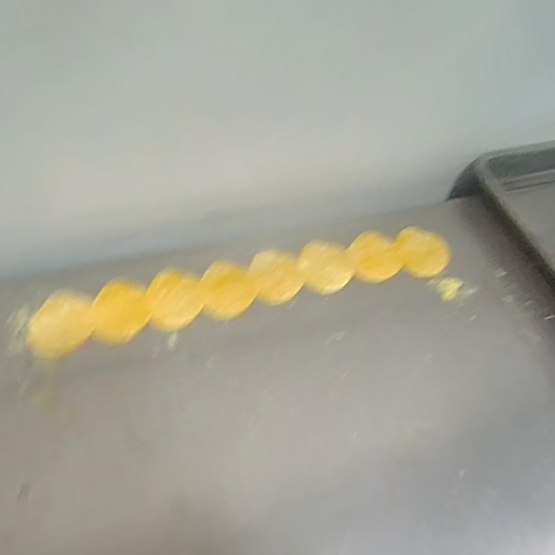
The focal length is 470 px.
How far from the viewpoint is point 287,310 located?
625mm

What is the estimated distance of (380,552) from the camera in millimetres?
476

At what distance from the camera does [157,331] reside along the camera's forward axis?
1.968 feet

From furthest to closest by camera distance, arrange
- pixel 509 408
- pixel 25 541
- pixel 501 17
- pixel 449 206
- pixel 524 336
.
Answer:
pixel 501 17 → pixel 449 206 → pixel 524 336 → pixel 509 408 → pixel 25 541

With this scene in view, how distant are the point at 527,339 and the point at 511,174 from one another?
1.891 feet

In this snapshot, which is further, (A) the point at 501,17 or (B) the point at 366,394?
(A) the point at 501,17

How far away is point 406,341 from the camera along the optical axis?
1.986 ft

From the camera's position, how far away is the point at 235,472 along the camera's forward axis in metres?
0.514

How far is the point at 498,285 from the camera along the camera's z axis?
0.664m

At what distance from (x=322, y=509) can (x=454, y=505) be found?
0.468ft

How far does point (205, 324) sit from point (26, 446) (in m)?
0.238

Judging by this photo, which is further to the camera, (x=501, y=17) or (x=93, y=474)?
(x=501, y=17)

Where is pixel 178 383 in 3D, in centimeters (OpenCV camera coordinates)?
(-11.9, 12.7, 56.5)

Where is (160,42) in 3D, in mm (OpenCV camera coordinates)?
(-203, -409, 819)

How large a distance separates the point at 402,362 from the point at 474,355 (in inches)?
3.68

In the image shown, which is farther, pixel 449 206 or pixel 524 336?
pixel 449 206

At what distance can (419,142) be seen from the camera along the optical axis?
33.83 inches

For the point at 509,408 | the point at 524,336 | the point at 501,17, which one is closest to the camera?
the point at 509,408

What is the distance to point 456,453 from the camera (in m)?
0.530

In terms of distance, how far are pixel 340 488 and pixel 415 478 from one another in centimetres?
8.4

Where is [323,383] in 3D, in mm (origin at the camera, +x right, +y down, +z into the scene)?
(55, 129, 572)

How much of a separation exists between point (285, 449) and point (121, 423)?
187mm

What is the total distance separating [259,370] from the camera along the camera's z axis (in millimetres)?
579
